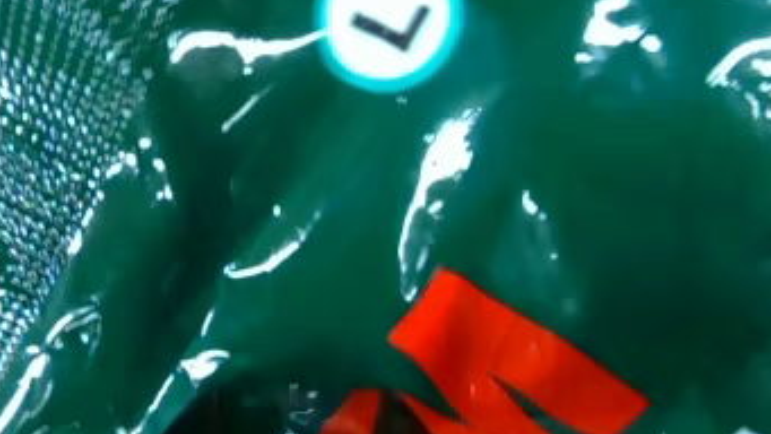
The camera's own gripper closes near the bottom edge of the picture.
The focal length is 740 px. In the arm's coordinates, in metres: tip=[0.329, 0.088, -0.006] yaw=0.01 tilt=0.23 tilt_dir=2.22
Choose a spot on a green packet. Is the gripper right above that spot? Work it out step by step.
Green packet: pixel (378, 120)
Where the gripper would land: (302, 407)
Offset right in the image ≈ 0.009 m
Offset up in the image ≈ 0.040 m
Image right, in the arm's axes = (cos(yaw), sin(yaw)) = (cos(0.01), sin(0.01)) = (1.000, 0.010)
Image up, in the arm's axes = (-sin(yaw), cos(yaw)) = (-0.010, 1.000)
Move = offset right * image right + offset up * image up = 0.009 * (1.000, 0.010) + 0.040 * (-0.010, 1.000) = (0.009, 0.040) m
New position = tip + move = (0.329, 0.088) + (0.009, 0.040) = (0.338, 0.128) m
Length of the move = sqrt(0.009^2 + 0.040^2) = 0.041 m
Lined up (within 0.02 m)? 0.041 >= 0.02, so no
